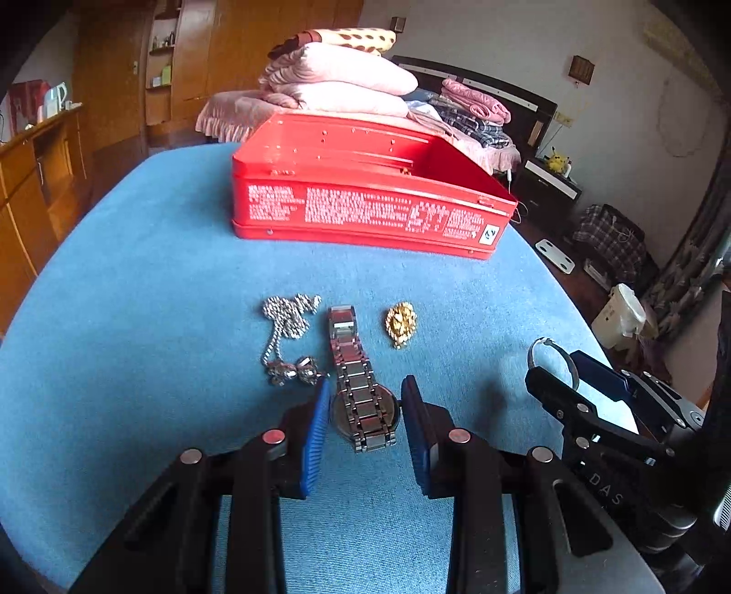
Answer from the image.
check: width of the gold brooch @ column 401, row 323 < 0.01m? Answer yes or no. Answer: No
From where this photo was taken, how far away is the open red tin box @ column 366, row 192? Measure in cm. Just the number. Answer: 19.2
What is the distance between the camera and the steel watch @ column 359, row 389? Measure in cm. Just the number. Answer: 11.6
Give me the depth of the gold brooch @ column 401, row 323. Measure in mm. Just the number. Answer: 172
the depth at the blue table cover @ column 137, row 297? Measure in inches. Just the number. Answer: 5.8
